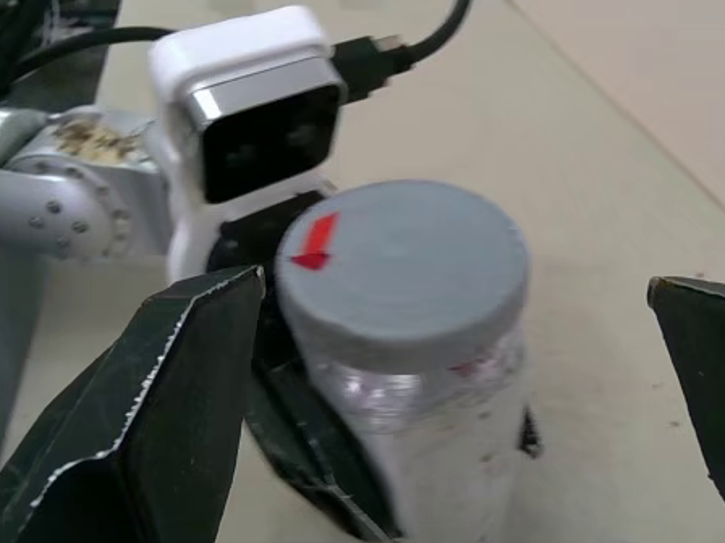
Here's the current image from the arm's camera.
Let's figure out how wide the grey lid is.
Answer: 4.7 cm
